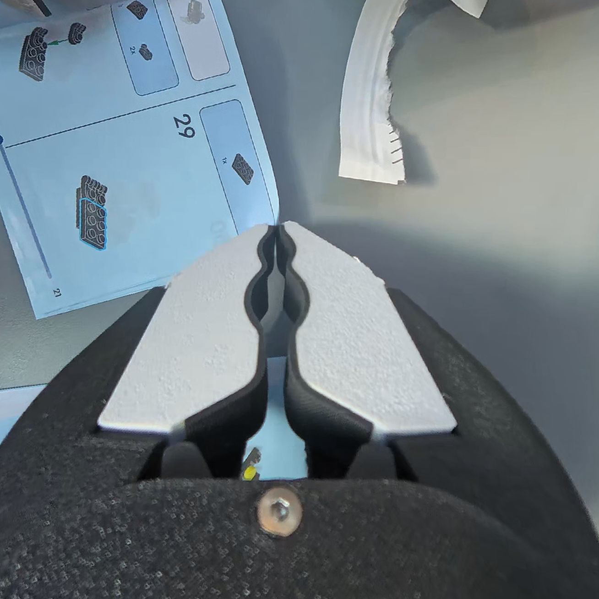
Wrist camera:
Q1. delta depth the spot at (528, 352) vs the spot at (25, 83) (cm)? Answer in JSON.
A1. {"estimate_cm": 3.9}

Q2. delta depth the loose strip at (372, 77) vs the spot at (382, 327) (cm)? Answer in JSON.
A2. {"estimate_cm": 7.2}

Q3. delta depth the spot at (310, 220) vs the spot at (202, 433) (cm)? Answer in JSON.
A3. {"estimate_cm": 8.8}

Q4. From where this photo was taken, how far away is the spot at (206, 190) (cm)? Answer in JSON.
A4. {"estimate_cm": 14.2}

Q5. Compute the depth of the spot at (437, 278) in camera coordinates. (in cm) Answer in JSON.
A5. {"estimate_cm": 16.0}

